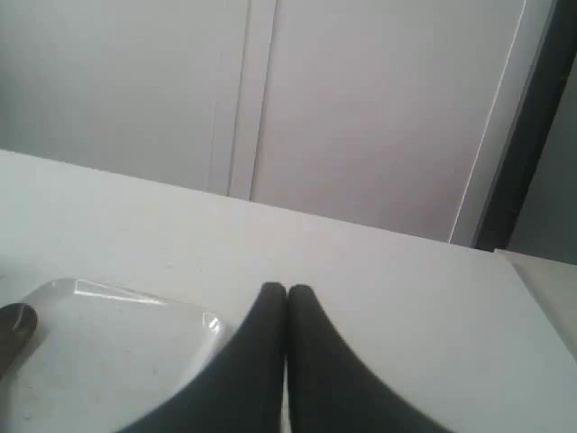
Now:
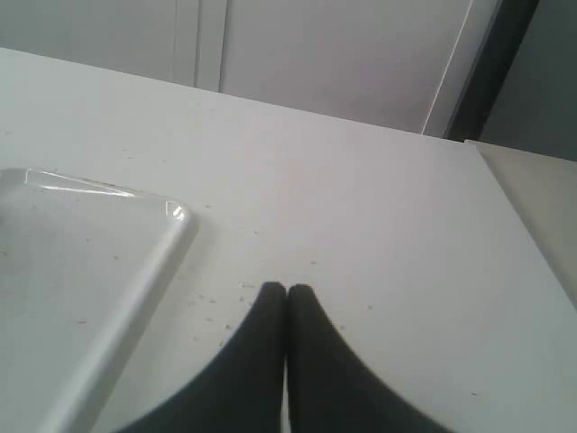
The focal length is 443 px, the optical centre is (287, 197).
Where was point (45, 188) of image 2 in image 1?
[92, 296]
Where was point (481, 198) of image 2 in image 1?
[515, 312]
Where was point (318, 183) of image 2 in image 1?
[349, 294]
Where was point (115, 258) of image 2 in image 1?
[153, 370]
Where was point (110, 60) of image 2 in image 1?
[154, 173]
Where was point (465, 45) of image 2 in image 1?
[485, 160]
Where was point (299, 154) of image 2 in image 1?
[330, 264]
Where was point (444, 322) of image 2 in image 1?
out of view
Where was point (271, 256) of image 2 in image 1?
hidden
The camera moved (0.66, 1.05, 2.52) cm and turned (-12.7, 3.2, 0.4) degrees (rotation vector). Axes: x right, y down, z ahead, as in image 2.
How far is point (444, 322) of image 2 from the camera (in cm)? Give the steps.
In image 1: out of view, so can't triangulate
Estimated depth ≈ 34.6 cm
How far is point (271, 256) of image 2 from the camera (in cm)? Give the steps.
In image 1: hidden, so can't triangulate
Estimated depth ≈ 37.8 cm
